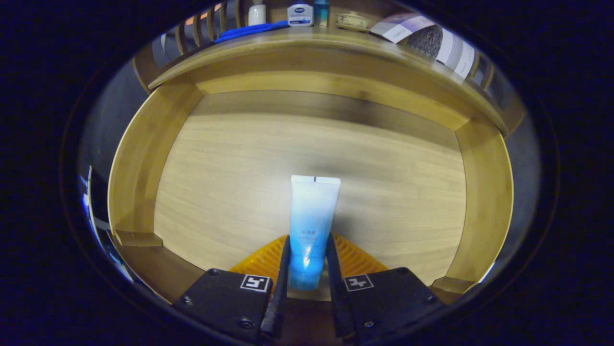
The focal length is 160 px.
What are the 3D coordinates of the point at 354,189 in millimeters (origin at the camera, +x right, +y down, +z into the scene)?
(48, 12, 170)

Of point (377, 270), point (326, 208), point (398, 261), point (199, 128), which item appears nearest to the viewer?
point (377, 270)

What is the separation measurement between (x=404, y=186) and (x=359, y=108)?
0.142 meters

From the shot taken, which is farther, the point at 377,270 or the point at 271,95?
the point at 271,95

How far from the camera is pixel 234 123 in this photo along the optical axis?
0.192 metres

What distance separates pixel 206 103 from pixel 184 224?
23.3 centimetres

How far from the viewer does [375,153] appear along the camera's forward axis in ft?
0.598

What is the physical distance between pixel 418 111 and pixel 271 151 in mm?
241

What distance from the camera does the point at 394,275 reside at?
62 millimetres

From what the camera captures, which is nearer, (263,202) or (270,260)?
(270,260)

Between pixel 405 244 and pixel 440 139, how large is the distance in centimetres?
20.5

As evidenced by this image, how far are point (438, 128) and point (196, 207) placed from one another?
407 millimetres

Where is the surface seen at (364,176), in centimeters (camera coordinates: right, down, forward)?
(6.2, -0.4, 17.4)

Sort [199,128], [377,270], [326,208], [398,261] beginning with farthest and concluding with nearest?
[199,128] > [398,261] > [326,208] > [377,270]

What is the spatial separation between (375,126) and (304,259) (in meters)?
0.203

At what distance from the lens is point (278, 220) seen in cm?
16.0

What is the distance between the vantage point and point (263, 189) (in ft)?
0.551

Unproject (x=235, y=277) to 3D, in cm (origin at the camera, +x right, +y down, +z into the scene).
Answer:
(-4.2, 6.2, 6.2)

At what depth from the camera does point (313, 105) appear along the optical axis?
7.96 inches

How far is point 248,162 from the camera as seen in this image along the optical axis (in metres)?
0.176

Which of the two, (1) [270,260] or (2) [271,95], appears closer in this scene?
(1) [270,260]

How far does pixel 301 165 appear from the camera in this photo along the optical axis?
0.177m

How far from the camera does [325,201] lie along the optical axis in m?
0.119
